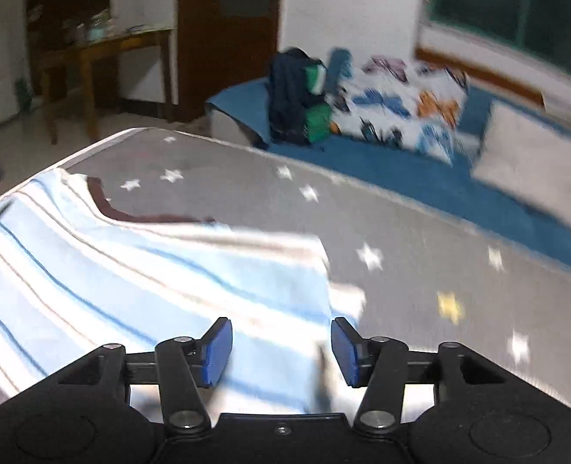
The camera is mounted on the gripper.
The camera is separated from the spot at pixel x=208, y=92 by 95.4 inches.
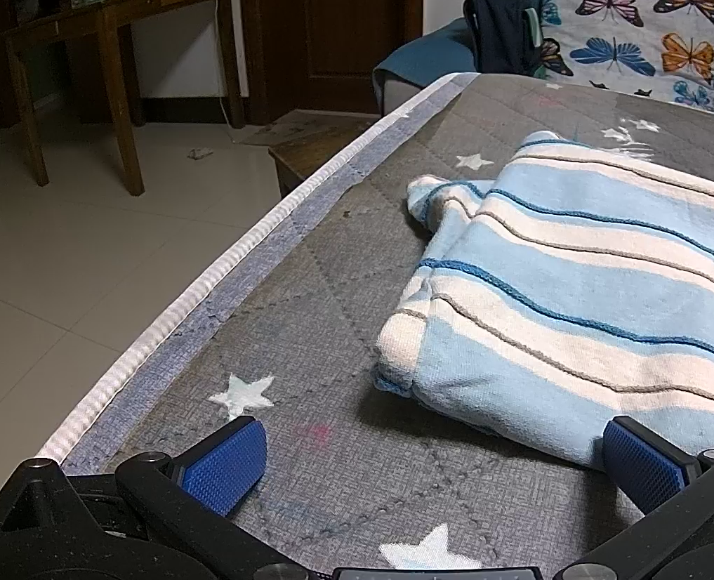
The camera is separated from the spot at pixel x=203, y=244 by 63.2 inches.
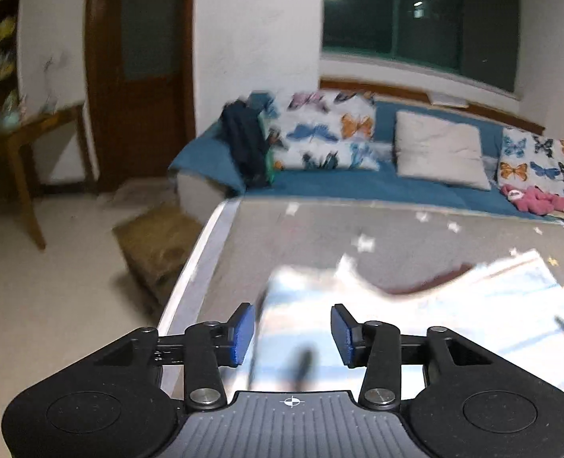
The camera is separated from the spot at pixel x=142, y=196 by 79.2 inches.
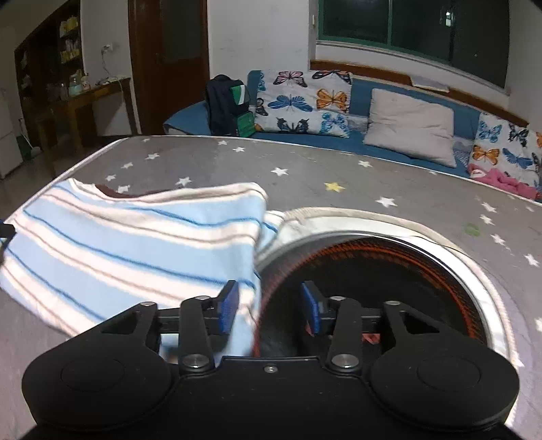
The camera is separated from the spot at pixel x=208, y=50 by 66.6 inches.
